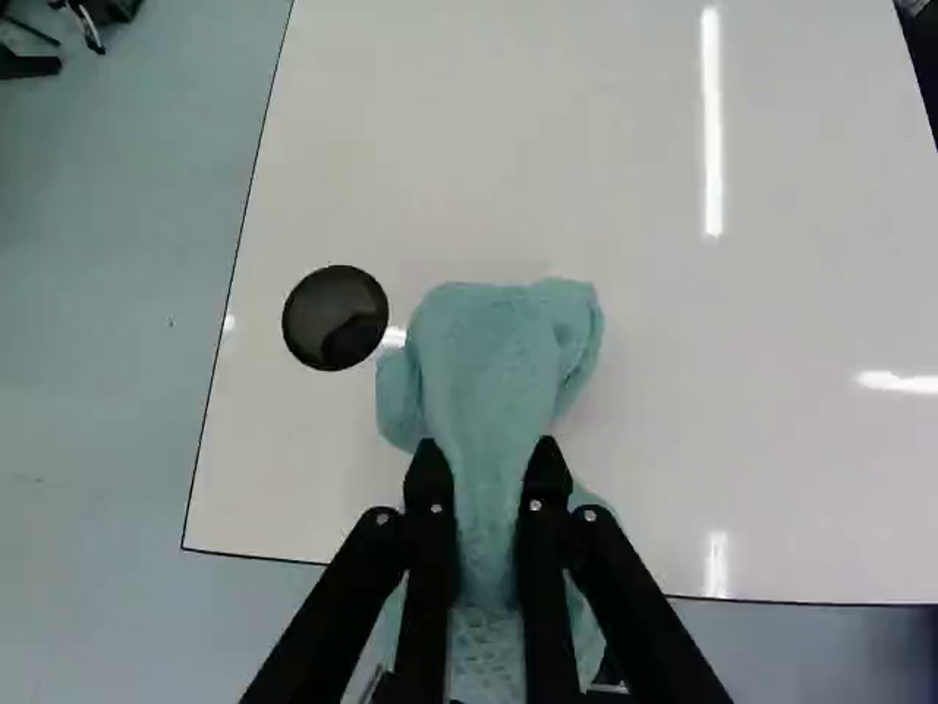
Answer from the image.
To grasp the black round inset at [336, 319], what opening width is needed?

9.0cm

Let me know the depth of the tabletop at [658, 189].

28.7cm

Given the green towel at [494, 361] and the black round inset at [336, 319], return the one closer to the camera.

the green towel

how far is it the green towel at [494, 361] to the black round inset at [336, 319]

19.9cm

